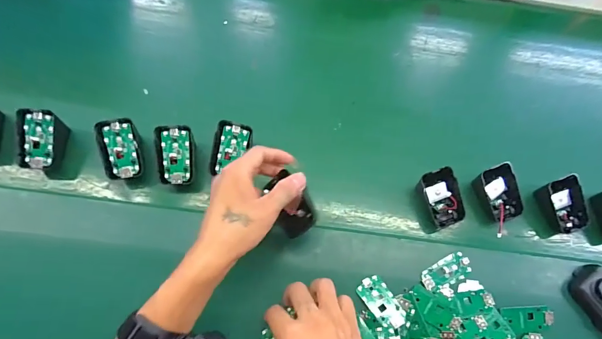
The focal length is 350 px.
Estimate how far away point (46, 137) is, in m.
0.398
